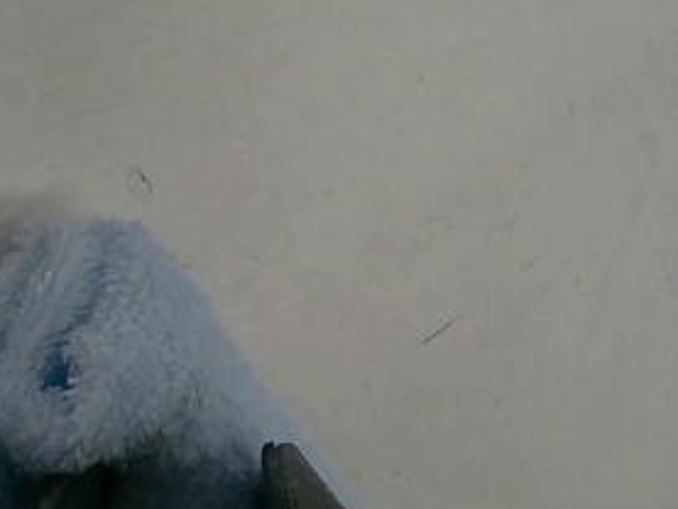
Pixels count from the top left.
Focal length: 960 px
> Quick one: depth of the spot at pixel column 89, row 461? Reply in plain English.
The spot at pixel column 89, row 461 lies at roughly 13.3 cm from the camera.
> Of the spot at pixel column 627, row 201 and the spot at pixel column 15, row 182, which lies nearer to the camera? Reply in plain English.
The nearer to the camera, of the spot at pixel column 627, row 201 and the spot at pixel column 15, row 182, is the spot at pixel column 15, row 182.
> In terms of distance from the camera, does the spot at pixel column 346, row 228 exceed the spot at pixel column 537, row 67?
No.
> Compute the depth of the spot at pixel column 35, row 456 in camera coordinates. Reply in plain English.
The estimated depth of the spot at pixel column 35, row 456 from the camera is 13.1 cm.
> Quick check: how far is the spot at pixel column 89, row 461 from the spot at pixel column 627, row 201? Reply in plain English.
The vector from the spot at pixel column 89, row 461 to the spot at pixel column 627, row 201 has a length of 17.2 cm.
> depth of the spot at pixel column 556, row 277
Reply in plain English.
Judging by eye, the spot at pixel column 556, row 277 is 23.9 cm from the camera.
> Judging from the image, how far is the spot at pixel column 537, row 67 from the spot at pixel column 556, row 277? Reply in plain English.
The 3D distance between the spot at pixel column 537, row 67 and the spot at pixel column 556, row 277 comes to 5.1 cm.
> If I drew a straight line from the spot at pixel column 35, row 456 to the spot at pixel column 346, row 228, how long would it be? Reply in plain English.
The vector from the spot at pixel column 35, row 456 to the spot at pixel column 346, row 228 has a length of 8.0 cm.
